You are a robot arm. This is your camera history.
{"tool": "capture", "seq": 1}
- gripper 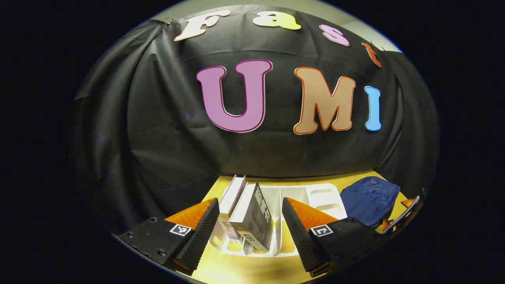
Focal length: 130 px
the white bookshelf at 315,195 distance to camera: 320 mm.
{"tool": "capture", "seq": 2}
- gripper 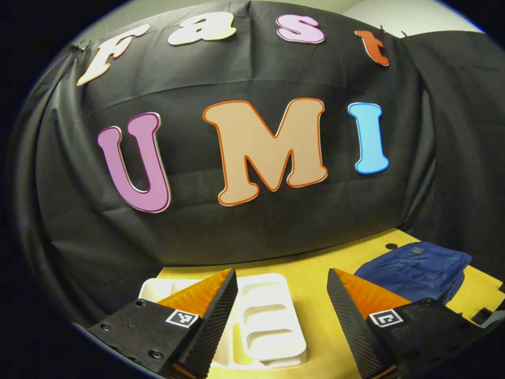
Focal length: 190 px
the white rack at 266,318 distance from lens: 313 mm.
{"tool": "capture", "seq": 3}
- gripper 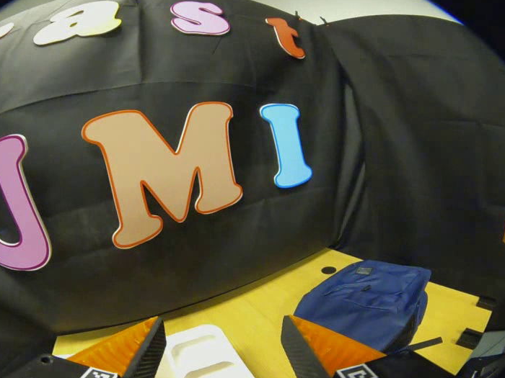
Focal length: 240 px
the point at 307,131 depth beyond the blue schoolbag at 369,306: 305 mm.
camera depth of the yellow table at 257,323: 529 mm.
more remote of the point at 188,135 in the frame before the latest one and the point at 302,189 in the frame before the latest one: The point at 302,189 in the frame before the latest one.
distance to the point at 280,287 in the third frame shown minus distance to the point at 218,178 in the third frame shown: 144 mm.
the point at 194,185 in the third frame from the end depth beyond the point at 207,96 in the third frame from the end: 149 mm.
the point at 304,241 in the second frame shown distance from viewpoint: 643 mm.
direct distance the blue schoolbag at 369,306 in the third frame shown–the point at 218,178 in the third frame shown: 525 mm.
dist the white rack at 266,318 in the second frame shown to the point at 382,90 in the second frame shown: 924 mm.
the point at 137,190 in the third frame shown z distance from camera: 436 mm.
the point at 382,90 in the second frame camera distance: 514 mm.
